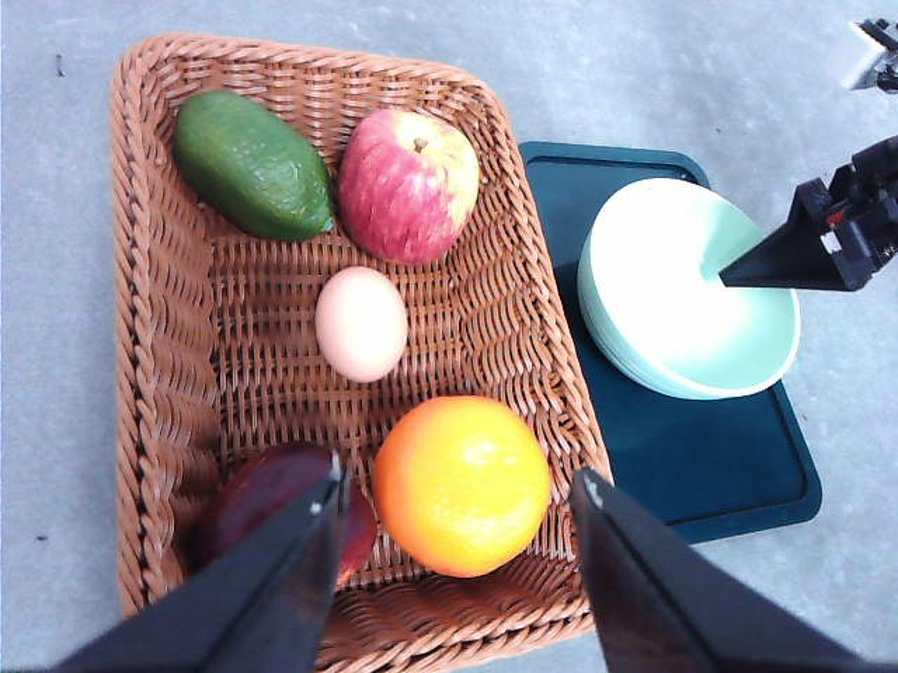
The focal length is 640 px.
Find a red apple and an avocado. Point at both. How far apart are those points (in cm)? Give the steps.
Red apple: pixel (410, 171), depth ≈ 29.9 cm
Avocado: pixel (247, 164), depth ≈ 29.5 cm
Difference across the image ≈ 7.5 cm
Depth difference = 29.9 - 29.5 = 0.4 cm
Distance = sqrt(difference across the image^2 + depth difference^2) = sqrt(7.5^2 + 0.4^2) = 7.5 cm
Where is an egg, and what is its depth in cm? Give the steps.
Pixel: (359, 311)
Edges: (361, 267), (361, 382)
Span in pixels = 382 - 267 = 115 px
Physical span ≈ 5.6 cm
Depth = focal length * physical span / span in pixels = 640 * 5.6 / 115 = 31.2 cm
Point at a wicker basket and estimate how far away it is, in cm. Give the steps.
Pixel: (222, 377)
Edges: (118, 354), (571, 348)
Span in pixels = sqrt((571 - 118)^2 + (354 - 348)^2) = 453 px
Physical span ≈ 19.7 cm
Depth = focal length * physical span / span in pixels = 640 * 19.7 / 453 = 27.8 cm
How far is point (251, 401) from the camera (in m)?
0.302
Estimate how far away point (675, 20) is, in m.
0.564
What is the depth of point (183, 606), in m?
0.079
